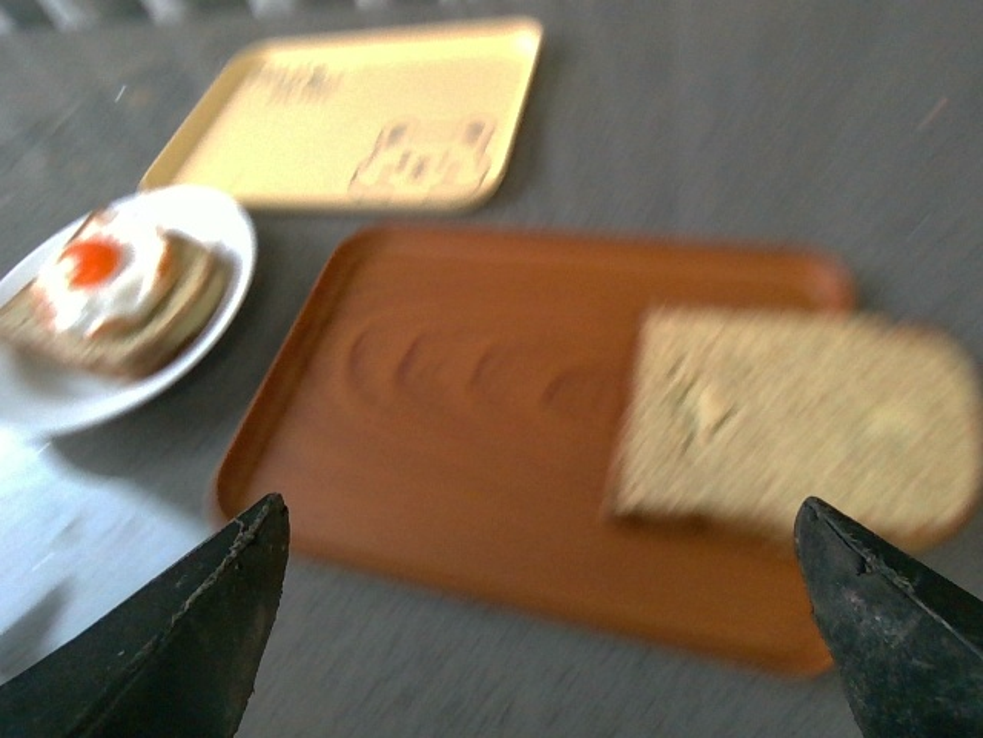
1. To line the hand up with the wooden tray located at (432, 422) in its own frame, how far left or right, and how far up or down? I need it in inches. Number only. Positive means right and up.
(-2, -5)
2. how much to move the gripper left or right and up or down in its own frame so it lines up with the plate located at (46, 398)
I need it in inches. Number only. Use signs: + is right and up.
(-11, -5)
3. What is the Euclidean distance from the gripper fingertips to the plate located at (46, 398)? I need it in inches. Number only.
15
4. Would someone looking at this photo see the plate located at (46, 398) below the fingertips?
no
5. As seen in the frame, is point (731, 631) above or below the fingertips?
below
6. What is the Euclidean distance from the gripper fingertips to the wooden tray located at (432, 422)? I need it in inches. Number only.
9
